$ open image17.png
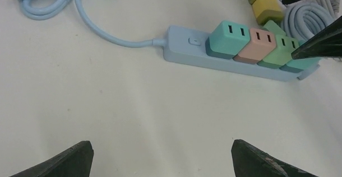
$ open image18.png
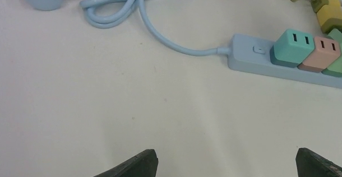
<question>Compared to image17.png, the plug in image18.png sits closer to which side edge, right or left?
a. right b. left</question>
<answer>a</answer>
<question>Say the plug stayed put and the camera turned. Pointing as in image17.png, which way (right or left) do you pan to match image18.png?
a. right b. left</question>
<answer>b</answer>
